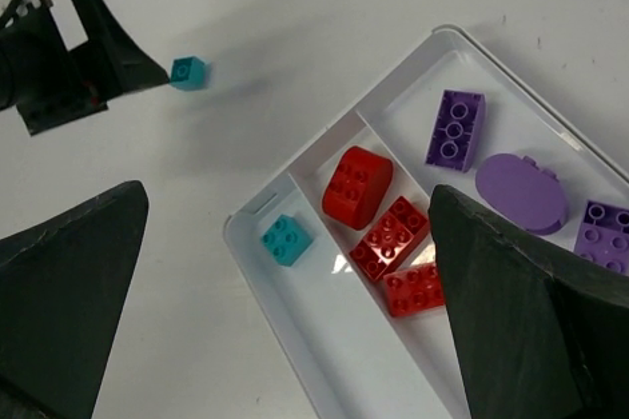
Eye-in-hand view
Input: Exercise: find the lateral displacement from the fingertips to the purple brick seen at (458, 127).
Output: 12.3 centimeters to the right
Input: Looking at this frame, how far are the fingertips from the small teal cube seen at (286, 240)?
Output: 30.8 centimeters
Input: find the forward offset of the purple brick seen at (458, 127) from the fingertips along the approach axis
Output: 18.4 centimeters
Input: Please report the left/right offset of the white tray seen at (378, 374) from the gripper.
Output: 6.1 centimeters to the right
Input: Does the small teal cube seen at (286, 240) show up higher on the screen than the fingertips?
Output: no
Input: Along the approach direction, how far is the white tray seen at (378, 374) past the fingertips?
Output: 3.2 centimeters
